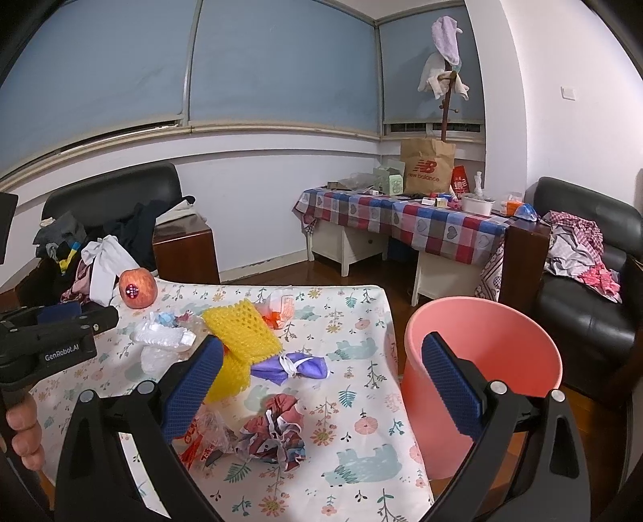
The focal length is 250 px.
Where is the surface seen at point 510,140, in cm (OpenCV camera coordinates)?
(110.3, -73.2, 100.6)

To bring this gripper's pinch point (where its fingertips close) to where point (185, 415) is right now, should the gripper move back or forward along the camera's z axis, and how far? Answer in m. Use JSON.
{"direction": "back", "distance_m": 0.065}

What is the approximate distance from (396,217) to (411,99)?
124.6cm

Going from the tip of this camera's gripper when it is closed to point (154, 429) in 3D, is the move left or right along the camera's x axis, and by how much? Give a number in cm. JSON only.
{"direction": "left", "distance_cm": 4.6}

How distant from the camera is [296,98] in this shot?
4.513 ft

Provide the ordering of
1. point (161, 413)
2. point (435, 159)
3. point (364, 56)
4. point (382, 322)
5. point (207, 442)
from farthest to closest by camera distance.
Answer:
point (364, 56) > point (435, 159) > point (382, 322) > point (207, 442) > point (161, 413)

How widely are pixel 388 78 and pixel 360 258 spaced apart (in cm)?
161.6

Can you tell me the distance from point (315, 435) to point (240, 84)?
5.327 ft

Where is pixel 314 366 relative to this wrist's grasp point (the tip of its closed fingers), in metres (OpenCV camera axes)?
(-0.010, 0.075, 0.126)

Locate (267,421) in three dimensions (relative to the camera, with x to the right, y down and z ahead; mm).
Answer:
(-50, 141, 188)

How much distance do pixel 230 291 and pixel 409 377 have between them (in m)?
0.334

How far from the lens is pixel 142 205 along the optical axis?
75.9 centimetres

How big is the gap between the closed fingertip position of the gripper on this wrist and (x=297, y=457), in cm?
11.2

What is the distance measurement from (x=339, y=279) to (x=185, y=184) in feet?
3.606

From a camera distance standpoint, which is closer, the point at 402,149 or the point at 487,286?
the point at 487,286

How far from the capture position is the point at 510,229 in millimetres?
707

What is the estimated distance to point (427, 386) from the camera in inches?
7.89

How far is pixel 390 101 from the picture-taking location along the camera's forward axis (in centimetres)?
174.2

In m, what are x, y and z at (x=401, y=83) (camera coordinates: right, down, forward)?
(0.653, -1.516, 1.581)

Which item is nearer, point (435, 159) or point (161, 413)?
point (161, 413)

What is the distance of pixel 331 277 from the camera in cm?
161.9

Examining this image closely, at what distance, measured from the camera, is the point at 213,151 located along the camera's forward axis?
117.5 cm

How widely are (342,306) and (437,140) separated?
1296 millimetres

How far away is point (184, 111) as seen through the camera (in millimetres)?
1004

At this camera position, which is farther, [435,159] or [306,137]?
[306,137]

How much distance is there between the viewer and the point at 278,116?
4.441 feet

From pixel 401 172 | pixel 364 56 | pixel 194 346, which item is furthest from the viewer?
pixel 364 56
